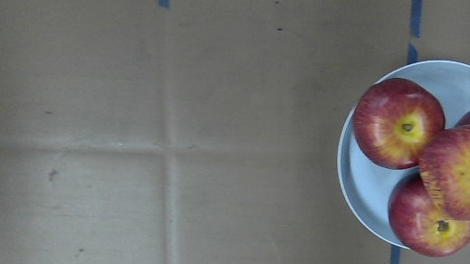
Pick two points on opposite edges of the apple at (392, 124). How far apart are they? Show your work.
Physical size ≈ 7.1 cm
Edge pixels: (368, 157), (421, 87)
Apparent size = √((421 - 368)² + (157 - 87)²) = 88 px
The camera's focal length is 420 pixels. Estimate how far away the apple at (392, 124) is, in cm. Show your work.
Distance = focal length × physical size / apparent size = 420 × 7.1 / 88 = 33.9 cm
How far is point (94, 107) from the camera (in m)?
0.406
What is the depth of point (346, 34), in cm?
39.6
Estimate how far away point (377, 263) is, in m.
0.444
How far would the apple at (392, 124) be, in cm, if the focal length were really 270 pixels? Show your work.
Distance = focal length × physical size / apparent size = 270 × 7.1 / 88 = 21.8 cm
